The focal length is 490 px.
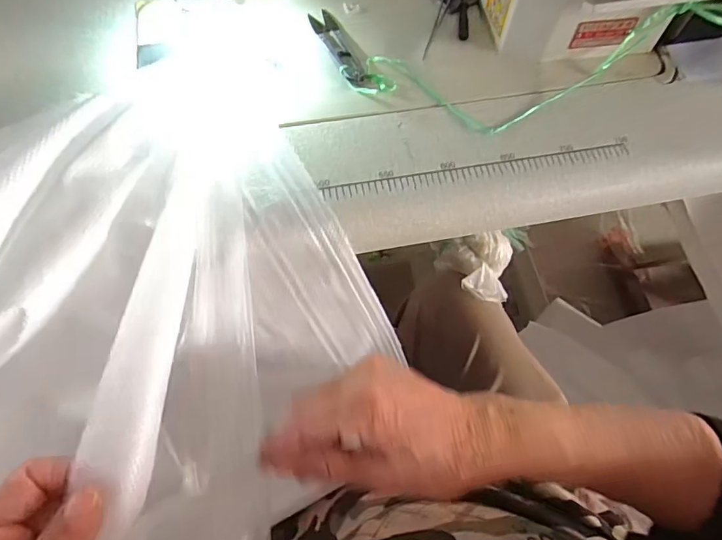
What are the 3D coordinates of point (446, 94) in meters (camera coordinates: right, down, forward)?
(0.072, -0.147, 0.407)

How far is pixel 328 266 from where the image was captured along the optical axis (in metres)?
0.374

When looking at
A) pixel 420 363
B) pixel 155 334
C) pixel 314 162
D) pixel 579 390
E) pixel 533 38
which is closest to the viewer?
pixel 155 334

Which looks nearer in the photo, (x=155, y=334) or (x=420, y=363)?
(x=155, y=334)

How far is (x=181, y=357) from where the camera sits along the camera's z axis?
311 mm

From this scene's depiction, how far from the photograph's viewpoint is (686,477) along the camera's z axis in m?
0.279

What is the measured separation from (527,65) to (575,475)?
33.4 cm

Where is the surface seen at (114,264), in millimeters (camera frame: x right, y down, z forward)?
(-163, -4, 332)

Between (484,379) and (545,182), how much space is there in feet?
0.660

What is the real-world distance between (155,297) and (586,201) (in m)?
0.320

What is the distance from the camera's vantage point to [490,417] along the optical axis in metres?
0.279

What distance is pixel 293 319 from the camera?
0.392 m

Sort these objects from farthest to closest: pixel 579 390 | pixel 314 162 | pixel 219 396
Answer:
pixel 579 390, pixel 314 162, pixel 219 396

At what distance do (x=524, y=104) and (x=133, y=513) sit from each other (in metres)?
0.388

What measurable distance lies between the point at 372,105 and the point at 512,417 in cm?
26.3

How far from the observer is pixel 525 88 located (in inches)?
16.18

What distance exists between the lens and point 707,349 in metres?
0.616

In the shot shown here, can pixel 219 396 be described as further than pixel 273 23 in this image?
No

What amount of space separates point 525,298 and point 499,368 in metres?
0.501

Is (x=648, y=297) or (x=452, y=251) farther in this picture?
(x=648, y=297)

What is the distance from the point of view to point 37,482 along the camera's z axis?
23.7 cm

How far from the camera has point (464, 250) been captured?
0.545 meters

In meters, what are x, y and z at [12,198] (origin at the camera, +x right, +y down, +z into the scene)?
(-0.209, -0.043, 0.301)
